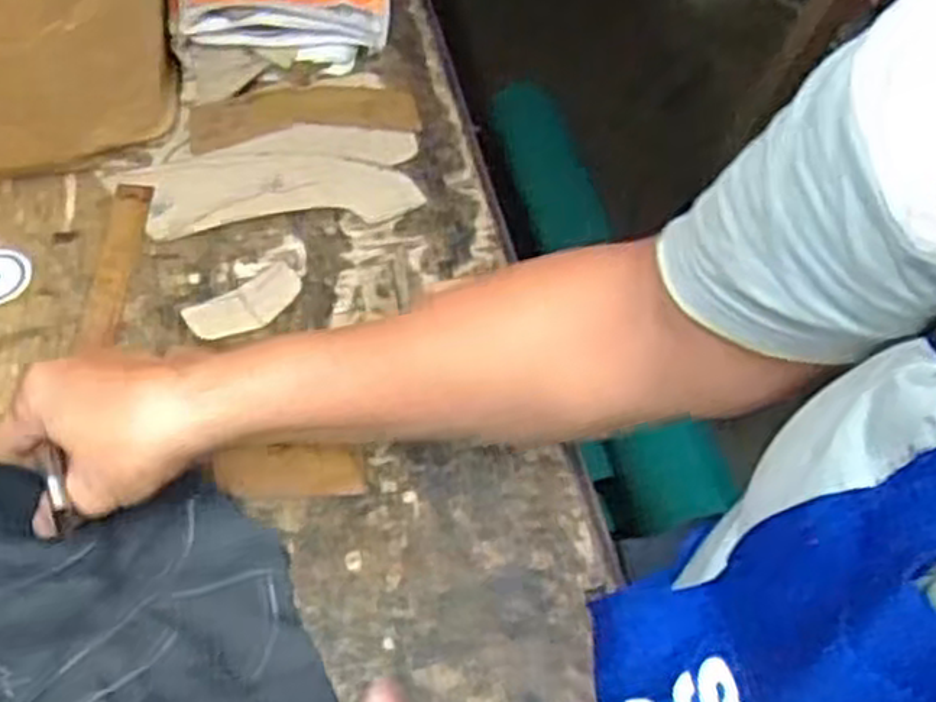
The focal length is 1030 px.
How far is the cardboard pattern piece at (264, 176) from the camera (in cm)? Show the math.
Endpoints: (104, 182), (415, 156)
True size ≈ 18.8 cm
Apparent size = sqrt((415 - 104)^2 + (182 - 156)^2) = 312 px
Distance = focal length * true size / apparent size = 1030 * 18.8 / 312 = 62.1 cm
